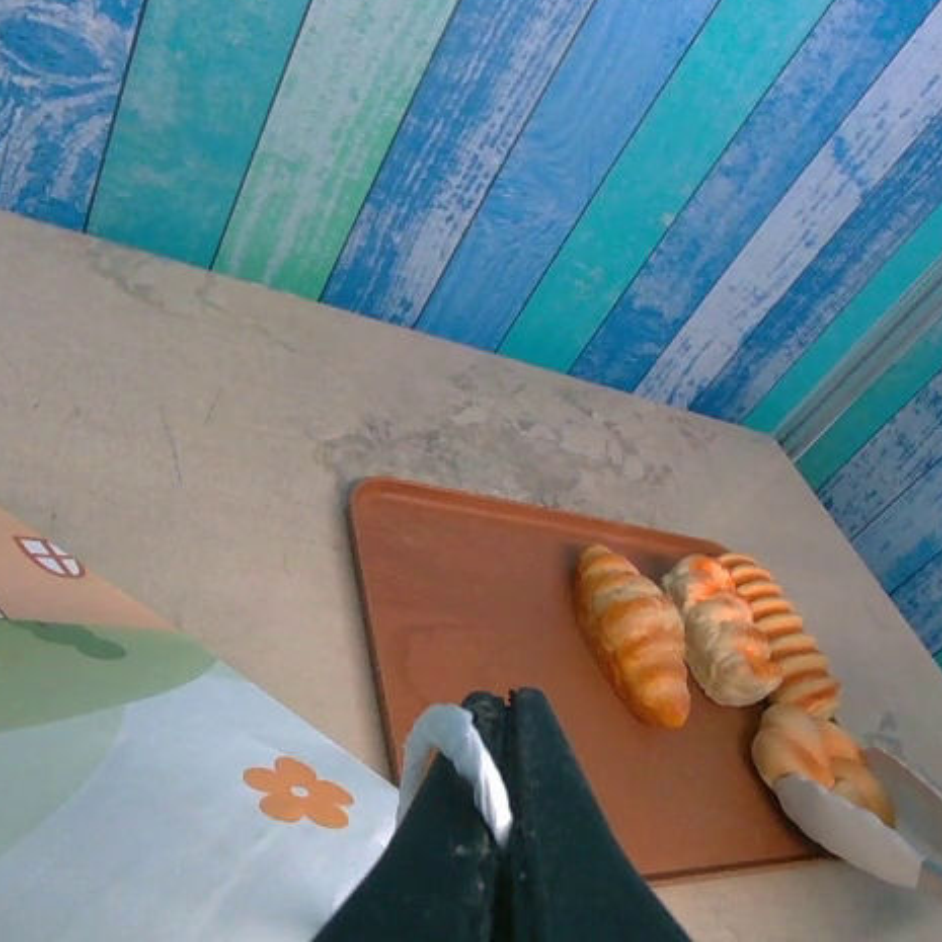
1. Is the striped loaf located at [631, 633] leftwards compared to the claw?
No
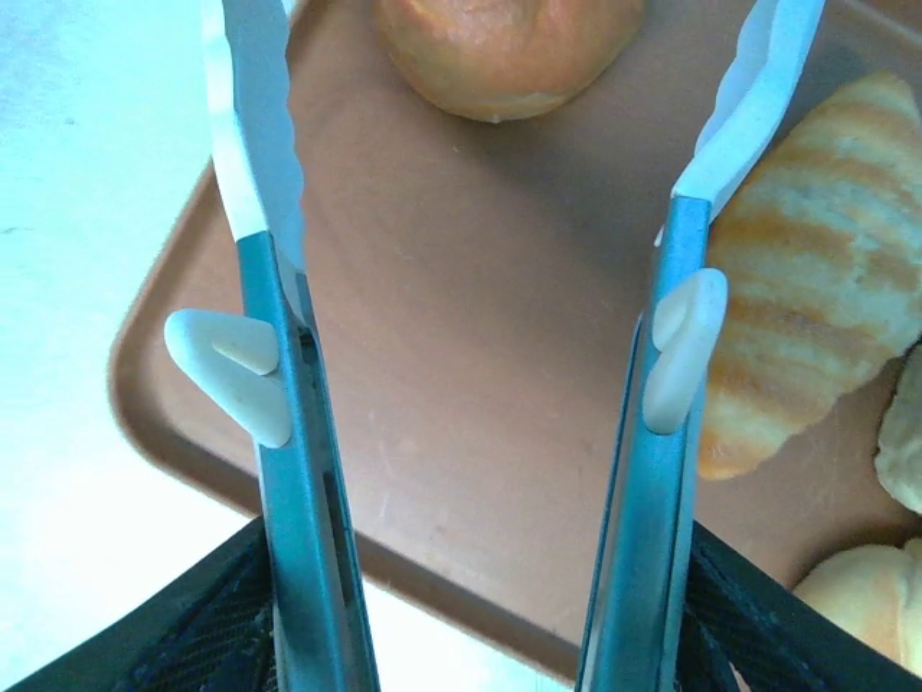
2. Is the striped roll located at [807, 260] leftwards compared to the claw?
No
